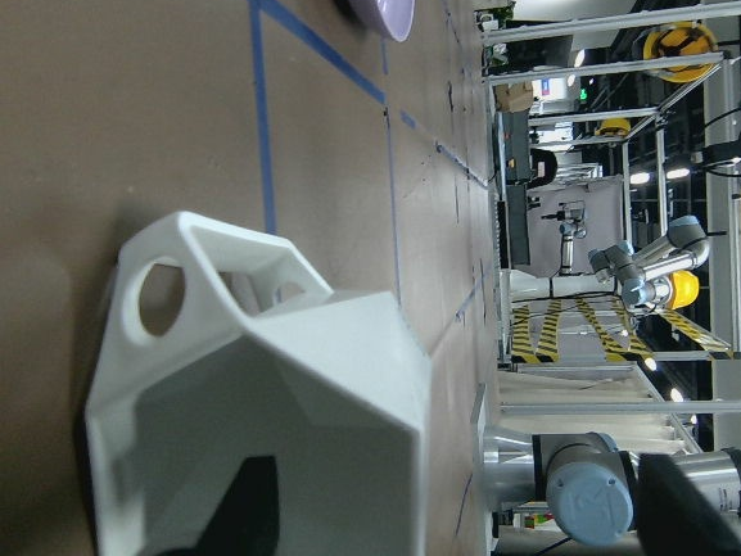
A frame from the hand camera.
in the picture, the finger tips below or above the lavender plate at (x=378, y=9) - Below.
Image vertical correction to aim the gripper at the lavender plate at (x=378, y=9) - Up.
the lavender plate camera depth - 34.1cm.
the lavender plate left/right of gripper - Left.
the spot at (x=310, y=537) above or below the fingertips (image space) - Below.
